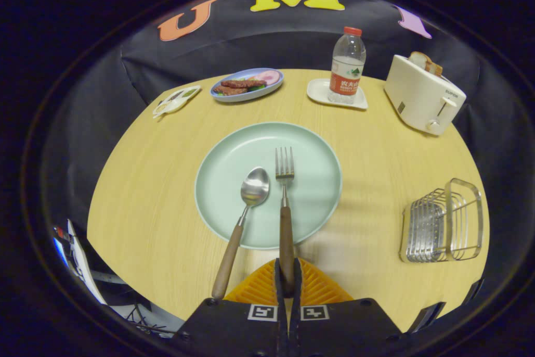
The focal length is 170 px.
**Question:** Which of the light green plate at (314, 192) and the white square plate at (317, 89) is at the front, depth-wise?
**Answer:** the light green plate

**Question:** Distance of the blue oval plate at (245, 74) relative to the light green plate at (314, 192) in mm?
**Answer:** 487 mm

